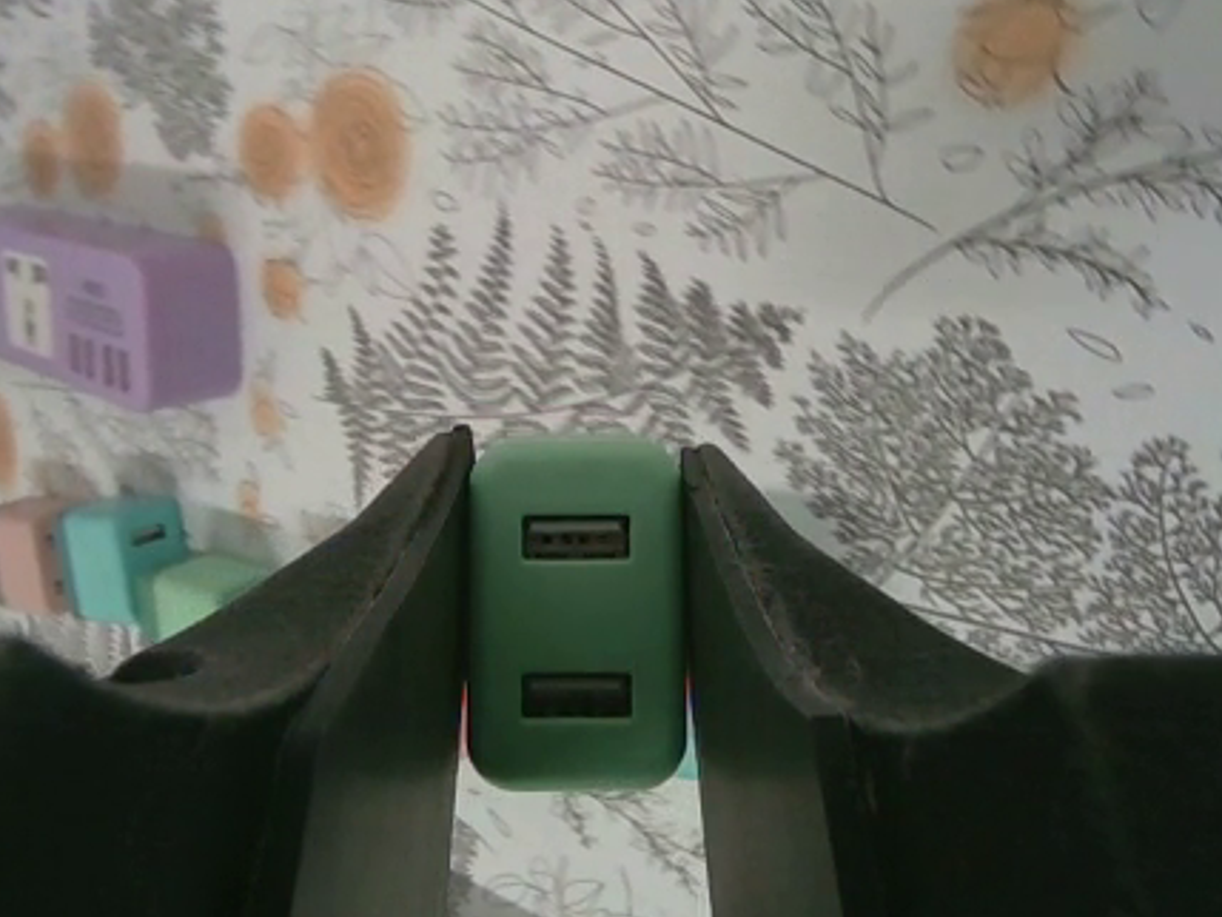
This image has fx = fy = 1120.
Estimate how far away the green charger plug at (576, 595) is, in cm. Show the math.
Real span ≈ 4.0 cm
Endpoints: (576, 437), (576, 787)
Apparent span = 787 − 437 = 350 px
Distance = focal length × real span ÷ apparent span = 1120 × 4.0 ÷ 350 = 12.8 cm
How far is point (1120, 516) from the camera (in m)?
0.19
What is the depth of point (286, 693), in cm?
6.5
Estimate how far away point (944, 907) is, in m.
0.04
